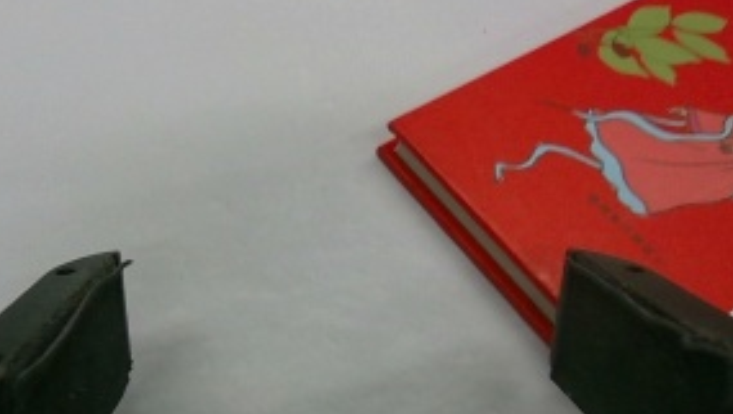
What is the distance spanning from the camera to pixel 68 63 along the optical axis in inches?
5.66

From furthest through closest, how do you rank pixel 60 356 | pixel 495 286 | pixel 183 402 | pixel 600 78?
pixel 600 78 > pixel 495 286 > pixel 183 402 > pixel 60 356

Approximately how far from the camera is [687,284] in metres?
0.12

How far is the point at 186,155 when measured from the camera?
0.434 ft

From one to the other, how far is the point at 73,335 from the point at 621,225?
4.18 inches

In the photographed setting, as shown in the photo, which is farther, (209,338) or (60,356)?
(209,338)

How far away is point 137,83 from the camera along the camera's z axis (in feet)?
0.47

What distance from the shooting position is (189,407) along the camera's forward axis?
101 millimetres

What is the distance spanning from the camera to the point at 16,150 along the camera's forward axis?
0.415ft

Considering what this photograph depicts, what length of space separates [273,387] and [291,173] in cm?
5.1

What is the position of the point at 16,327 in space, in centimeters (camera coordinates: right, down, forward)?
(-4.1, 1.4, 6.1)

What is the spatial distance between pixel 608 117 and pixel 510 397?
2.77 inches

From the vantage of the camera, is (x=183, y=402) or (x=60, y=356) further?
(x=183, y=402)

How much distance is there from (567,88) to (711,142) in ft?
0.11

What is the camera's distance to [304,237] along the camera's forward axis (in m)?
0.12

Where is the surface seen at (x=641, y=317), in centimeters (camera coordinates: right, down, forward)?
(3.4, 1.4, 7.3)

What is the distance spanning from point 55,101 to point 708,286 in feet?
0.50

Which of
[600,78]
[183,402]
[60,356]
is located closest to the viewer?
[60,356]

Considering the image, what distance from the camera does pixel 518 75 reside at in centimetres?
14.4

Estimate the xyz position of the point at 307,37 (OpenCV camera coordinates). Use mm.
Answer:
(-17, -48, 159)

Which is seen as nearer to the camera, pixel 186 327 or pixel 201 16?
pixel 186 327

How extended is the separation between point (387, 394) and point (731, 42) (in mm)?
129

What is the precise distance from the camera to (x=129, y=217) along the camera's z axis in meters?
0.12
